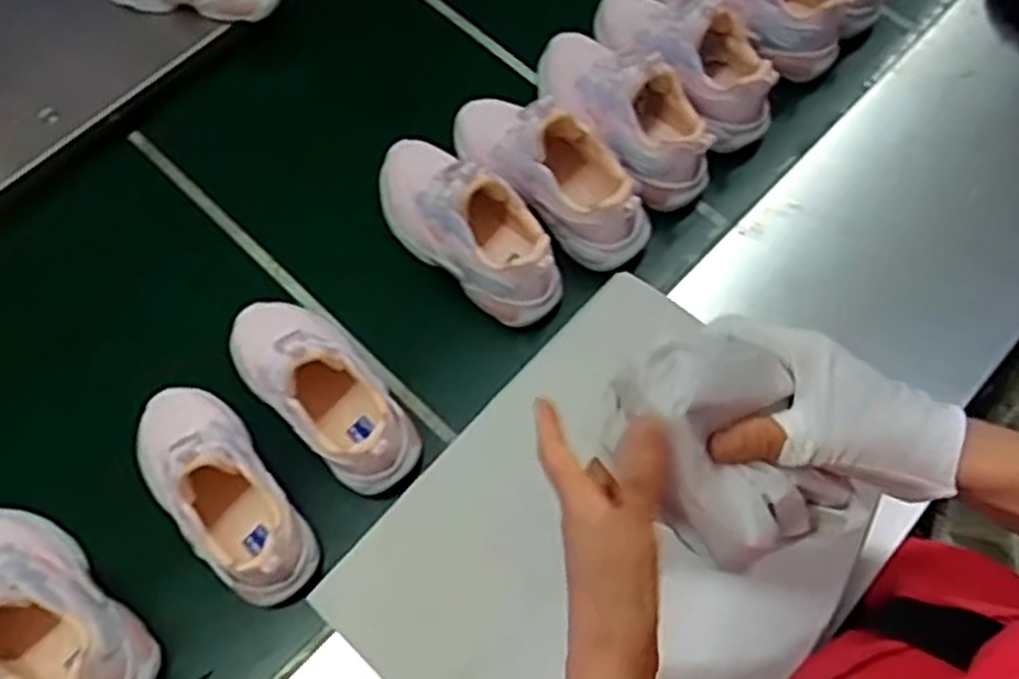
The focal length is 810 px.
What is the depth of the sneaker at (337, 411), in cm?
63.7
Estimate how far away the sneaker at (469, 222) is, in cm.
68.9
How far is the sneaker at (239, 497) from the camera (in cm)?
60.9
